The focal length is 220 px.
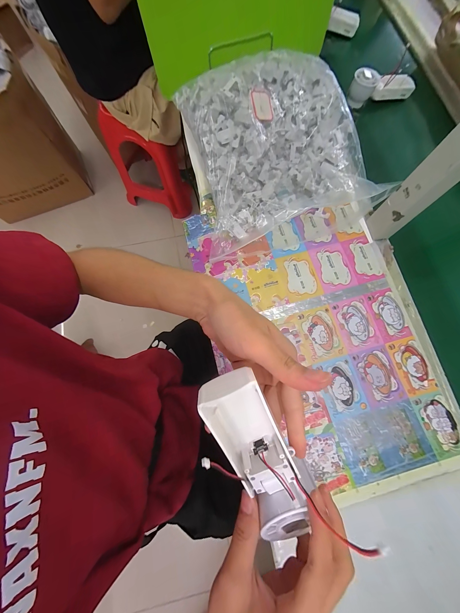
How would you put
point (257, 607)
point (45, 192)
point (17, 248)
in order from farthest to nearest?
1. point (45, 192)
2. point (17, 248)
3. point (257, 607)

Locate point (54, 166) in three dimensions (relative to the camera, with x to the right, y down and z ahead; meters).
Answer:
(-0.907, -0.723, 1.123)

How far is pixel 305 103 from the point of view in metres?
0.395

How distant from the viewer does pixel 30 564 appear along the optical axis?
0.593 feet

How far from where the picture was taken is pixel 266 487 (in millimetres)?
182

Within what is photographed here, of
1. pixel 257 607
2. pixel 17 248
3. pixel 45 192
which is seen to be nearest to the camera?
pixel 257 607

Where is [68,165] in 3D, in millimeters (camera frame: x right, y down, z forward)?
(-868, -759, 1170)

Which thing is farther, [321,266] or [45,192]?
[45,192]

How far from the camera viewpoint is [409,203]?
13.32 inches

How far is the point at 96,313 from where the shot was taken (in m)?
1.024

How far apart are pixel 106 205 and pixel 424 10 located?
1553mm

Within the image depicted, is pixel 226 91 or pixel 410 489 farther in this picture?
pixel 226 91

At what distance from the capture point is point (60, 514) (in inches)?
8.33

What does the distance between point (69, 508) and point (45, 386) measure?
0.126 m

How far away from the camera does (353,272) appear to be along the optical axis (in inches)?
15.95

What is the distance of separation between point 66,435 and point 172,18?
28.16 inches

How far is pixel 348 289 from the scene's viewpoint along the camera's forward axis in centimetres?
39.7

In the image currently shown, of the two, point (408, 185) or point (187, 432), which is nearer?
point (408, 185)

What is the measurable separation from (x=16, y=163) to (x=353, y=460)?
5.488ft

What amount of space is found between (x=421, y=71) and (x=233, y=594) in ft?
3.492

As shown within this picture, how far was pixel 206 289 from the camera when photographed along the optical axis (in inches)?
7.99

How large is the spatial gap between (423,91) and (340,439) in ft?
2.975

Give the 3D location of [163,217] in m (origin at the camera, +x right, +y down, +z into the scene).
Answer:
(-0.401, -0.534, 1.307)
